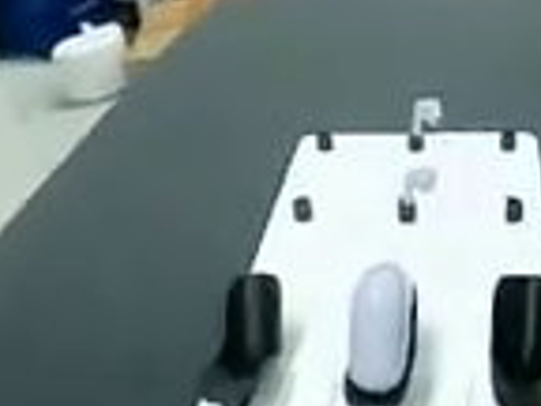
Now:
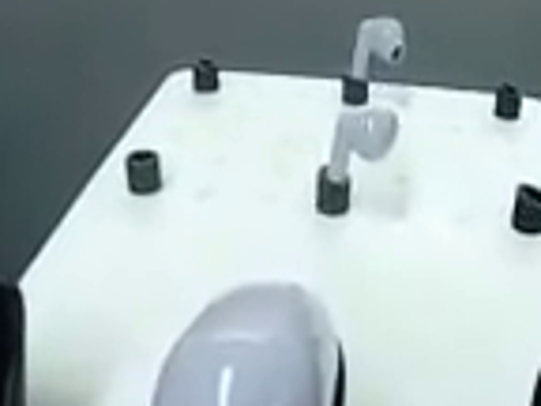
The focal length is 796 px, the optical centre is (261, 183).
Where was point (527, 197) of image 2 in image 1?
[511, 204]
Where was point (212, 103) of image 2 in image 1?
[331, 158]
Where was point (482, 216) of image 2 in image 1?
[491, 213]
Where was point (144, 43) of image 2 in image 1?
[269, 111]
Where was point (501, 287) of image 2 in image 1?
[497, 255]
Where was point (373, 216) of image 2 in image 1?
[429, 220]
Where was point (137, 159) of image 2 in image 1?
[298, 202]
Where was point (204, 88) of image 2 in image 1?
[324, 148]
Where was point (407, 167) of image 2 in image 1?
[446, 190]
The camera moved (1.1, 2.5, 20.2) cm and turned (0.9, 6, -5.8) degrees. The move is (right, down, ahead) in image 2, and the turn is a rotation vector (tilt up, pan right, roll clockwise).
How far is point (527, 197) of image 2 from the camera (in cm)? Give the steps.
In image 1: (511, 204)
Lens distortion: too large to triangulate
Depth by eye ≈ 22.7 cm
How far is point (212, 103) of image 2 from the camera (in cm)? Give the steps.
In image 1: (331, 158)
Lens distortion: small
Without the rotation = (331, 158) rotated by (-0.9, -6, 5.8) degrees = (249, 174)
Shift in y = 174 - 103 = 71 px
Pixels from centre = 174 - 183 = -9 px
Depth = (focal length × move down - pixels from centre × move ahead) / shift = (796 × 2.5 - (-9) × 20.2) / 71 = (1990 - (-181.8)) / 71 = 2171.8 / 71 = 30.6 cm
